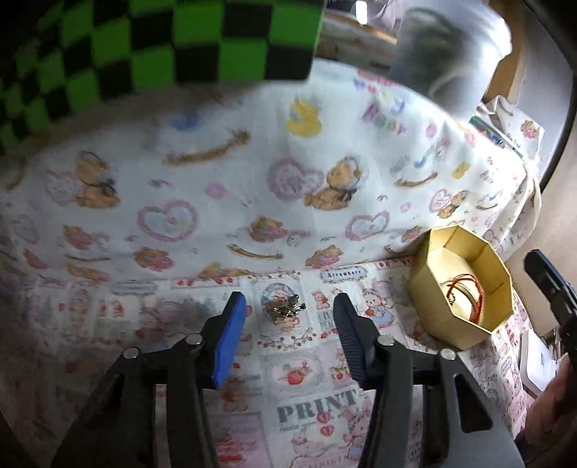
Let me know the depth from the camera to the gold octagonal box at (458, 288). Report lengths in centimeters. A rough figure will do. 18cm
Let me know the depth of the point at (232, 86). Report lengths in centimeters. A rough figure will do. 7cm
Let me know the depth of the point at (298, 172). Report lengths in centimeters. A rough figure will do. 11cm
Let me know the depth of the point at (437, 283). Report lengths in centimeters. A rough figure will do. 14cm
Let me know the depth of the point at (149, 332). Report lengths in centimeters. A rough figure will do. 12cm
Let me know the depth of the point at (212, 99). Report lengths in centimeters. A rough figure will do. 7cm
